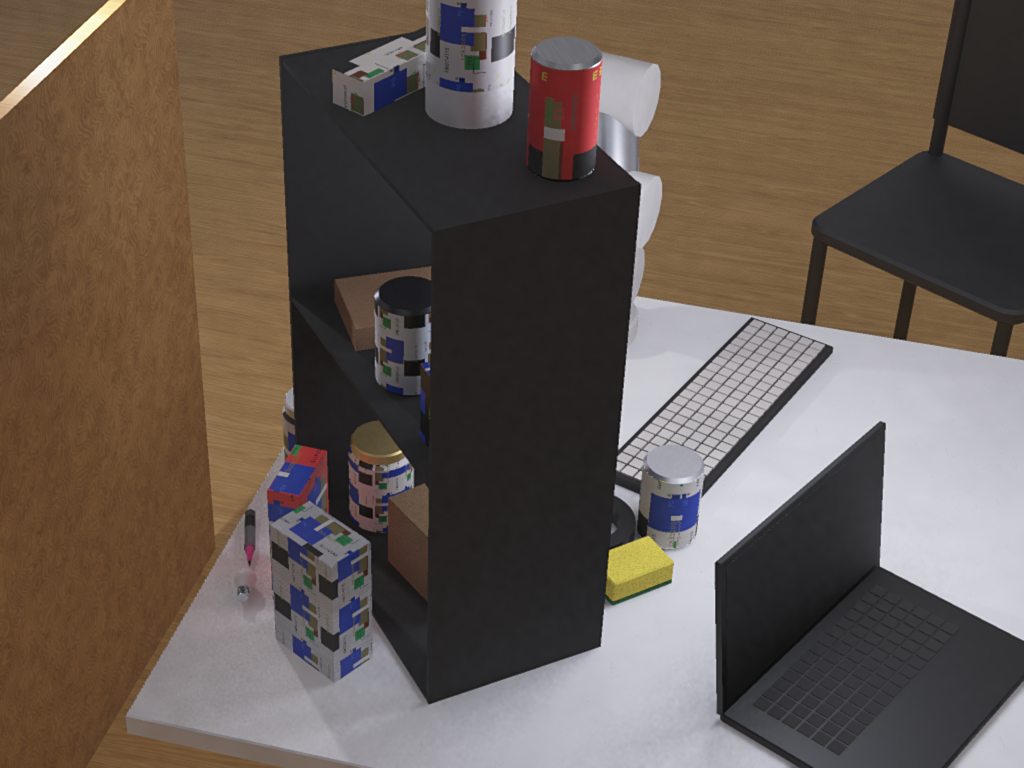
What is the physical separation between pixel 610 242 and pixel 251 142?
2.80m

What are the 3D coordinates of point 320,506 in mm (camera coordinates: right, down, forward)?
(-221, 141, 2101)

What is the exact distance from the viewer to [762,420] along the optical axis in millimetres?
2414

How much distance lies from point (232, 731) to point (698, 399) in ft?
2.68

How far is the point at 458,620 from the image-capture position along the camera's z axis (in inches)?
76.34

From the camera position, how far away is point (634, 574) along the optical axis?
2125 mm

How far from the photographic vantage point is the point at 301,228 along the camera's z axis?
6.705 ft

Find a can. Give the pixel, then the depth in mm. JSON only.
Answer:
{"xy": [563, 108], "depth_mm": 1672}

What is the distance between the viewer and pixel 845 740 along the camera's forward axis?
1953 millimetres

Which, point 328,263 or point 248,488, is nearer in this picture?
point 328,263

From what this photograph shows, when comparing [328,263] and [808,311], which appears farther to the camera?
[808,311]

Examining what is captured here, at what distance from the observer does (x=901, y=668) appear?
6.714ft

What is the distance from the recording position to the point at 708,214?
420.9 cm

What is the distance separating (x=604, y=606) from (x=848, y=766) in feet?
1.04

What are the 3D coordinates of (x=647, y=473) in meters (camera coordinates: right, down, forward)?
(0.161, 0.107, 2.168)

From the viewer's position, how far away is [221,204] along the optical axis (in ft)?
13.67

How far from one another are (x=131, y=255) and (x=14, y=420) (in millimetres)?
373

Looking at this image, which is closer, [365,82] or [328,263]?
[365,82]
